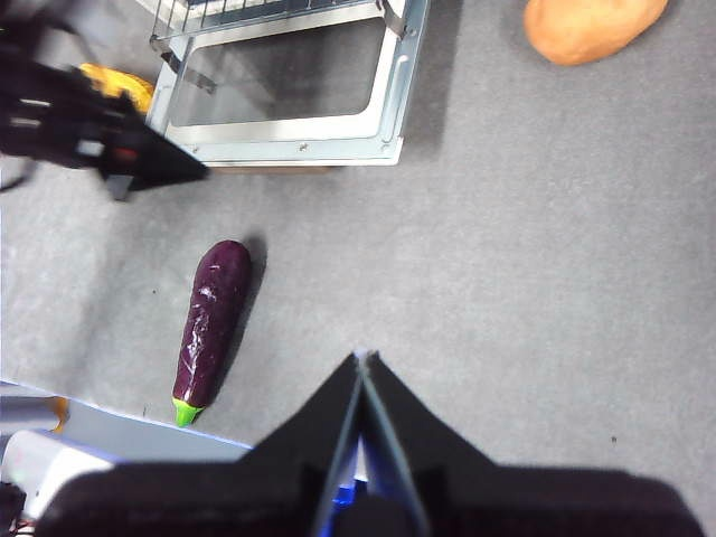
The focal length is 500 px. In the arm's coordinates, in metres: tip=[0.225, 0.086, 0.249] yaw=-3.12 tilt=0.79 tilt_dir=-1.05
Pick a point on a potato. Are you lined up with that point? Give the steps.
Potato: at (593, 25)
Spot straight below the gripper: (519, 404)
Error right in the image: about 0.075 m
Error up in the image: about 0.232 m
Image right, in the arm's axes = (cos(yaw), sin(yaw)) = (cos(-3.12), sin(-3.12)) = (-1.000, -0.022)
Image up, in the arm's axes = (-sin(yaw), cos(yaw)) = (0.022, -1.000)
Move = error right * image right + error up * image up = 0.075 * (-1.000, -0.022) + 0.232 * (0.022, -1.000) = (-0.070, -0.234) m
New position = tip + move = (0.225, 0.086) + (-0.070, -0.234) = (0.155, -0.148) m
Length of the move = sqrt((-0.070)^2 + (-0.234)^2) = 0.244 m
Lined up (within 0.02 m)? 0.244 >= 0.02, so no
